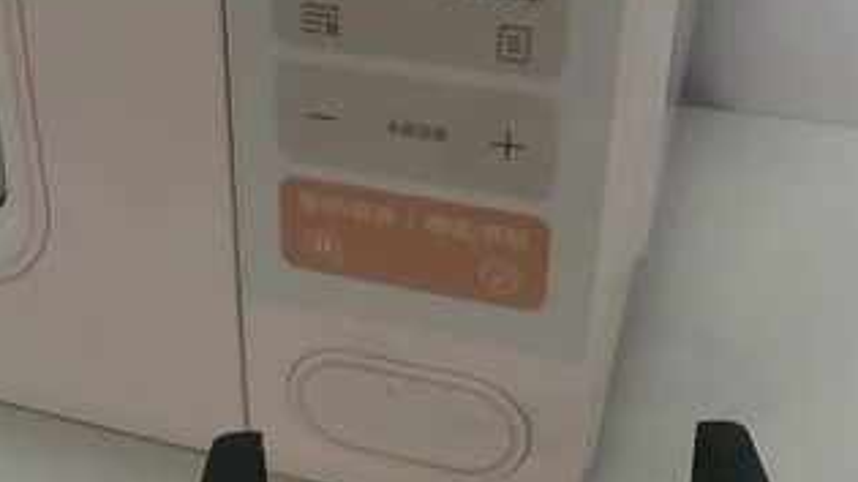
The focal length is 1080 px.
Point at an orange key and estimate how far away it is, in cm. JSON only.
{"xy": [418, 241], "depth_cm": 22.5}
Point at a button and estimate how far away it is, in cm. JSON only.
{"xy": [407, 415], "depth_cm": 24.6}
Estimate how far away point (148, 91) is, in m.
0.230
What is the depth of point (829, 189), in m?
0.435
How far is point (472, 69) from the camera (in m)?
0.206
